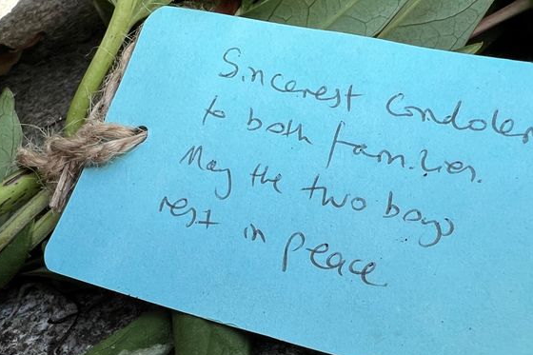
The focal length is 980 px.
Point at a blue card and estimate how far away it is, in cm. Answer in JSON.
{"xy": [369, 203], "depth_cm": 15.8}
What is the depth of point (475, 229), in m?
0.15
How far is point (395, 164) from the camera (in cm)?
15.9
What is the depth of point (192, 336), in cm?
15.7
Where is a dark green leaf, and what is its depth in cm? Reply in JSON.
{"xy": [129, 339], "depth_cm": 16.3}
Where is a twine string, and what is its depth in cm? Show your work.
Pixel: (84, 143)
Opposite edges: (46, 183), (135, 36)
Apparent size = sqrt((135 - 46)^2 + (183 - 36)^2) = 172 px
Real size: about 3.1 cm
Depth = focal length * real size / apparent size = 980 * 3.1 / 172 = 17.7 cm
